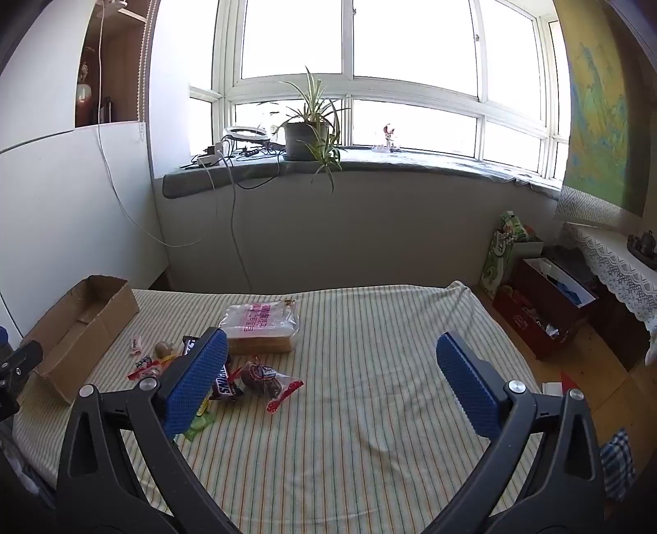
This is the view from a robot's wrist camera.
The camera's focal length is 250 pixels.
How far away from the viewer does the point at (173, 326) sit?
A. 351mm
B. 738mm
A
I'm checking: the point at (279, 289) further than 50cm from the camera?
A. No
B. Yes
B
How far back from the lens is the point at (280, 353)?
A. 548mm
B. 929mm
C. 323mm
C
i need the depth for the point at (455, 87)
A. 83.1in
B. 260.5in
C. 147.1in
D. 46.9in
D
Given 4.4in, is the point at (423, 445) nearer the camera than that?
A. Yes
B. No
B
